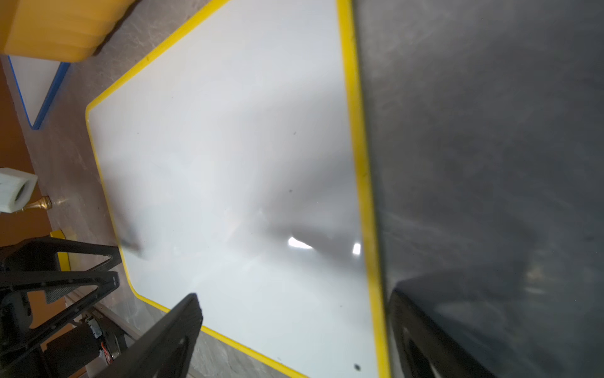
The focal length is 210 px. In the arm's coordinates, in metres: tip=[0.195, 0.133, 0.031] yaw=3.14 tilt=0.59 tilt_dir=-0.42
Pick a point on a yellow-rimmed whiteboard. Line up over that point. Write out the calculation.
Yellow-rimmed whiteboard: pixel (227, 133)
Where the gripper would land: (321, 275)
Error right in the picture ≈ -0.065 m
Error up in the picture ≈ 0.070 m
Picture right, in the arm's axes = (cos(yaw), sin(yaw)) = (cos(3.14), sin(3.14)) = (-1.000, 0.002)
Picture up, in the arm's axes = (-sin(yaw), cos(yaw)) = (-0.002, -1.000)
Move = error right × picture right + error up × picture up = -0.065 × (-1.000, 0.002) + 0.070 × (-0.002, -1.000) = (0.065, -0.070) m
Target = tip + move = (0.195, 0.133) + (0.065, -0.070) = (0.260, 0.063) m
Length of the move = √(0.065² + (-0.070)²) = 0.096 m
Lined up before moving (within 0.02 m)? 0.096 ≥ 0.02, so no
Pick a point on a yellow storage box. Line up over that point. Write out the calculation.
Yellow storage box: pixel (59, 30)
Where the gripper would land: (321, 275)
Error right in the picture ≈ -0.198 m
Error up in the picture ≈ 0.138 m
Picture right, in the arm's axes = (cos(yaw), sin(yaw)) = (cos(3.14), sin(3.14)) = (-1.000, 0.002)
Picture up, in the arm's axes = (-sin(yaw), cos(yaw)) = (-0.002, -1.000)
Move = error right × picture right + error up × picture up = -0.198 × (-1.000, 0.002) + 0.138 × (-0.002, -1.000) = (0.198, -0.138) m
Target = tip + move = (0.195, 0.133) + (0.198, -0.138) = (0.393, -0.005) m
Length of the move = √(0.198² + (-0.138)²) = 0.241 m
Lined up before moving (within 0.02 m)? 0.241 ≥ 0.02, so no
